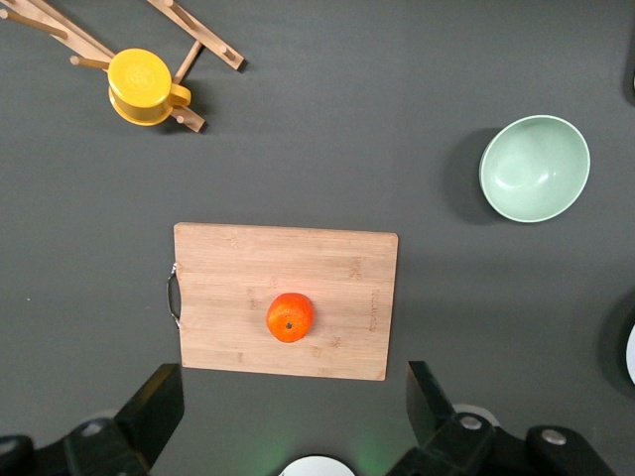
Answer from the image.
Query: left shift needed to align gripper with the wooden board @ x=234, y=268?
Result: yep
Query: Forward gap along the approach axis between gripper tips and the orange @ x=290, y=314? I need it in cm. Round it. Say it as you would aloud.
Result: thirty-seven centimetres
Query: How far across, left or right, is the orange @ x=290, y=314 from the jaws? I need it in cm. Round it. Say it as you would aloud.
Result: left: three centimetres
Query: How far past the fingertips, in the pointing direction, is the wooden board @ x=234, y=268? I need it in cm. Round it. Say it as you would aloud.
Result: forty-one centimetres
